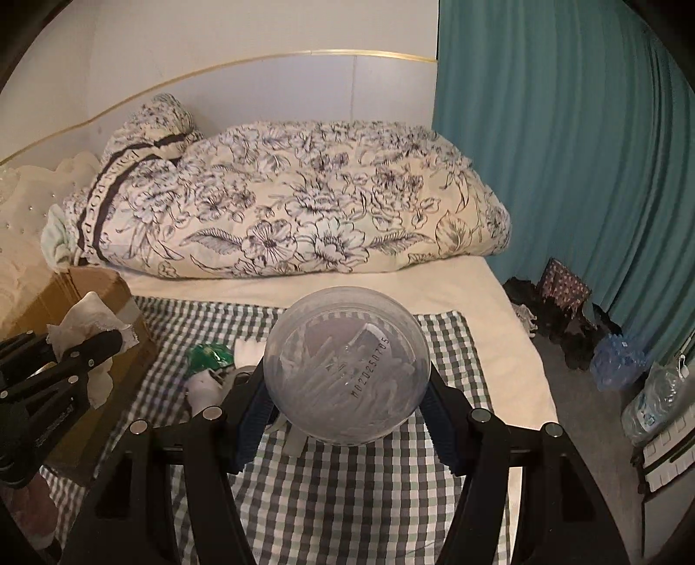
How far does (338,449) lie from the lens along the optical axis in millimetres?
263

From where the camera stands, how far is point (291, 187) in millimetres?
511

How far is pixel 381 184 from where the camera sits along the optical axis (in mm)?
517

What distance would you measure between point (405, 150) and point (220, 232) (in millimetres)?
460

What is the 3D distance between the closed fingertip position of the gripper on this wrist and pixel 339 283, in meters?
0.377

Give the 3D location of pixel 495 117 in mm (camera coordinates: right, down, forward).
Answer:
(665, -783, 877)

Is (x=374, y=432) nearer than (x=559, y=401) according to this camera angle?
Yes

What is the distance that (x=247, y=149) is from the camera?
1.910 ft

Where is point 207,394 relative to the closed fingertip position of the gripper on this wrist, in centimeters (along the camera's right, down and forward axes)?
(-16.8, 8.6, 14.5)

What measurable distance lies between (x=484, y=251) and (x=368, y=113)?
2.520 ft

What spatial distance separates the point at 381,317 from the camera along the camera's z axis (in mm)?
98

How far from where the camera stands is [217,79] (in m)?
0.825

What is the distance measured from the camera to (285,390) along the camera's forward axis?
89mm

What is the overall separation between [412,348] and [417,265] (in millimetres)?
477

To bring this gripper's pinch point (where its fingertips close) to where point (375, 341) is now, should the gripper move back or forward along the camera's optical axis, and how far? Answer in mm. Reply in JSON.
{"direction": "back", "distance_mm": 36}

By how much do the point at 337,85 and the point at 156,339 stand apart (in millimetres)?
1085

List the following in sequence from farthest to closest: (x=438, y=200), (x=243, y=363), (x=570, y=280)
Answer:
(x=570, y=280)
(x=438, y=200)
(x=243, y=363)

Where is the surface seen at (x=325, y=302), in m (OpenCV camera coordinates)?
(-0.008, 0.004, 0.102)

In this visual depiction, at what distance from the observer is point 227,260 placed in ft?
1.543

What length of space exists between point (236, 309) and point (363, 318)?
39.2 cm

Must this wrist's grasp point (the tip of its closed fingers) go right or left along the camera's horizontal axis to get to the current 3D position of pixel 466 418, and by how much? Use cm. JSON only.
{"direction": "right", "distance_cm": 3.7}

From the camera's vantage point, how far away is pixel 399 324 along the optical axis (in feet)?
0.321

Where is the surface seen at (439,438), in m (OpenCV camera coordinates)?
(0.031, 0.049, 0.076)

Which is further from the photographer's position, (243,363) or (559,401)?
(559,401)

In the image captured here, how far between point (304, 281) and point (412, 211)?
0.844ft

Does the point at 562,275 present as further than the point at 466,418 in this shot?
Yes

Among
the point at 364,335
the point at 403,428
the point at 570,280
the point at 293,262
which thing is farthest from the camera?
the point at 570,280
